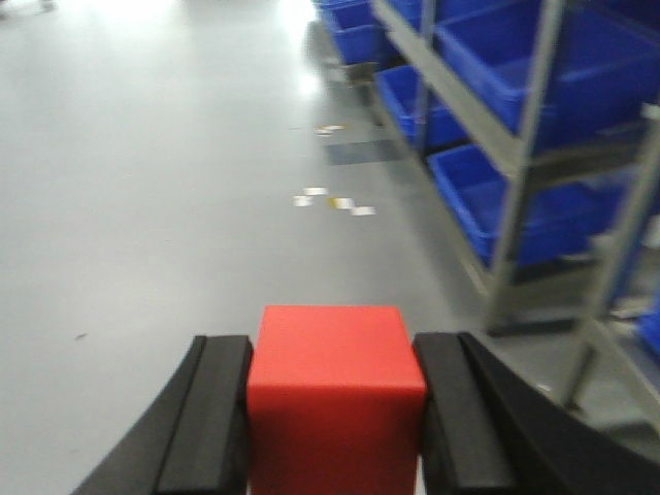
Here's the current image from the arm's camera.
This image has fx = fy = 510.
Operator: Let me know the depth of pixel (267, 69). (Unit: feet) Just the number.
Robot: 9
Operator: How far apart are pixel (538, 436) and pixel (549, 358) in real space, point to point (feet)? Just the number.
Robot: 5
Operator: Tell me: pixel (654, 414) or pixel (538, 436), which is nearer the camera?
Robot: pixel (538, 436)
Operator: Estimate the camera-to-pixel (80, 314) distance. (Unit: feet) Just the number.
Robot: 5
